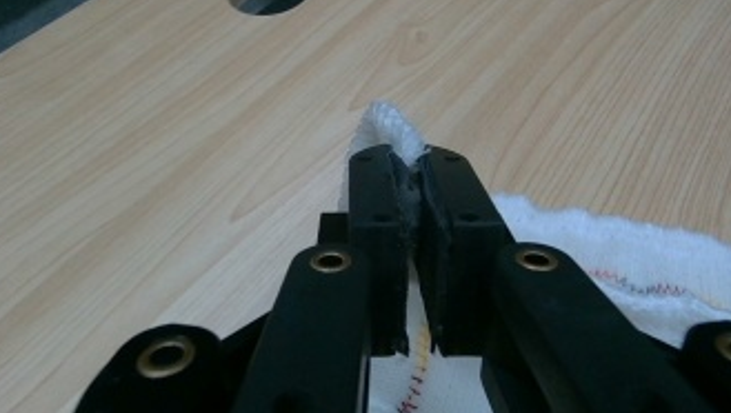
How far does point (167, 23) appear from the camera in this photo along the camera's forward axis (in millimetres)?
272

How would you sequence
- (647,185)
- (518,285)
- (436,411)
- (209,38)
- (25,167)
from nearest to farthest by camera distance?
(518,285) < (436,411) < (647,185) < (25,167) < (209,38)

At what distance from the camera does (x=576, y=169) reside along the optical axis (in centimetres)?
20.6

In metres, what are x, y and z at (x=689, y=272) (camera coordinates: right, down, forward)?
(0.121, 0.024, 0.177)

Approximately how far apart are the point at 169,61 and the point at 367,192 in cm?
20.4

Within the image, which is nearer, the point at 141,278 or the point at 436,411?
the point at 436,411

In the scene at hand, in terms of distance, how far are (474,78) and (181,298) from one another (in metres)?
0.167

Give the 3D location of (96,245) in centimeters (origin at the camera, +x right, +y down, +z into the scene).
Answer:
(-11.0, 1.6, 19.7)

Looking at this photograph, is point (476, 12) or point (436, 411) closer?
point (436, 411)

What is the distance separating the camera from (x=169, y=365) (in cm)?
6.0

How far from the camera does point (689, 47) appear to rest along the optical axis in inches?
9.54

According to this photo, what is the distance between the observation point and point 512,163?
0.209m

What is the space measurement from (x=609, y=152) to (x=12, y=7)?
5.737ft

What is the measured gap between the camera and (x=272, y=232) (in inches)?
7.74

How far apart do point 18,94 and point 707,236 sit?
12.81 inches

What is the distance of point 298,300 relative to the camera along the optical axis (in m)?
0.067

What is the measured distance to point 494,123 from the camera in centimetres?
22.1

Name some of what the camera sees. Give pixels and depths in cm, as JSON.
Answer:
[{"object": "towel", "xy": [678, 276], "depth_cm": 17.6}]
